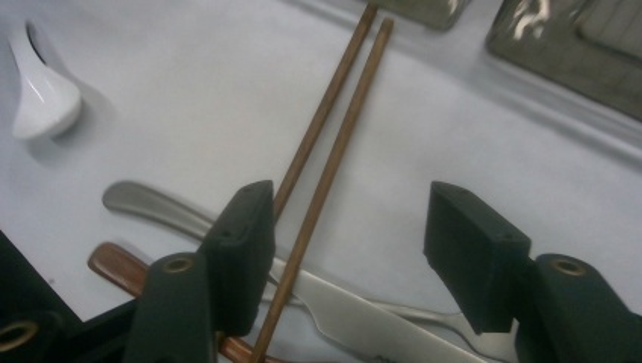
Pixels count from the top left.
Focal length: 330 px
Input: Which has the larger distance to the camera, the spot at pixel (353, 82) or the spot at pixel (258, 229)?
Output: The spot at pixel (353, 82).
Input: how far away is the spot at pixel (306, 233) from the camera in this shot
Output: Roughly 16.2 centimetres.
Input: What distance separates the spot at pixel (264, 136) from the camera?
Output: Roughly 19.0 centimetres.
